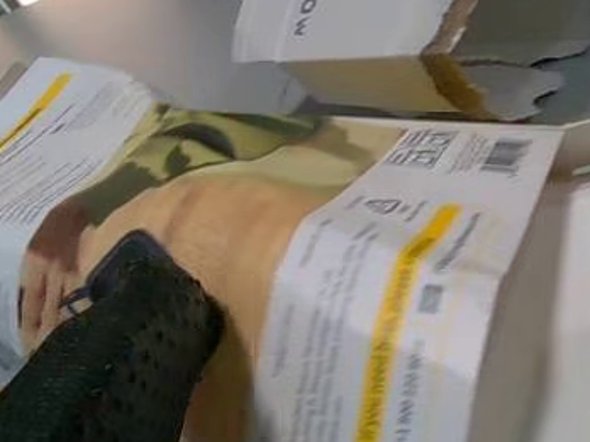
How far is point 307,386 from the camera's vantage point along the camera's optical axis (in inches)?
3.77

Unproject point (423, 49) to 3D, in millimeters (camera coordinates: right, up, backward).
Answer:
(30, 40, -161)

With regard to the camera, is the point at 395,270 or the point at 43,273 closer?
the point at 395,270

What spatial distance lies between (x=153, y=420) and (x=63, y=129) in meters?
0.107

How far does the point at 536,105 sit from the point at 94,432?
159 millimetres

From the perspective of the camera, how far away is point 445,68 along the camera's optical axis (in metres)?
0.167

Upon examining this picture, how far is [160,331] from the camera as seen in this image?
0.086 meters

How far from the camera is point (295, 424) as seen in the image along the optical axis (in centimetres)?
9.7

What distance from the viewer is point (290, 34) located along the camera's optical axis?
19.9 cm

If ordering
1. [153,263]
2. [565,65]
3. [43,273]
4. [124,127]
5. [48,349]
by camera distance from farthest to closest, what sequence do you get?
[565,65]
[124,127]
[43,273]
[153,263]
[48,349]

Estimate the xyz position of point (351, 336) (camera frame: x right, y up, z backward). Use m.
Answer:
(0.008, -0.016, -0.092)

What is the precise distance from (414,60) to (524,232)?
77 mm

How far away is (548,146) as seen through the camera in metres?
0.120

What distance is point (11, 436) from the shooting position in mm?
65

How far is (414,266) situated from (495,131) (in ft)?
0.161

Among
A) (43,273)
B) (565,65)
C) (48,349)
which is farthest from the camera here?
(565,65)

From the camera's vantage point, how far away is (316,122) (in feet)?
0.475

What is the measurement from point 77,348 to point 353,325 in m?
0.035

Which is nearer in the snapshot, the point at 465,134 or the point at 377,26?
the point at 465,134

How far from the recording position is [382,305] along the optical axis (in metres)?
0.092

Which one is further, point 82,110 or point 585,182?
point 82,110

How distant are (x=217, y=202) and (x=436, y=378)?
0.047 meters

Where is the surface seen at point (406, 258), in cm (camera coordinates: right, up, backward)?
(1.5, -0.5, -9.4)
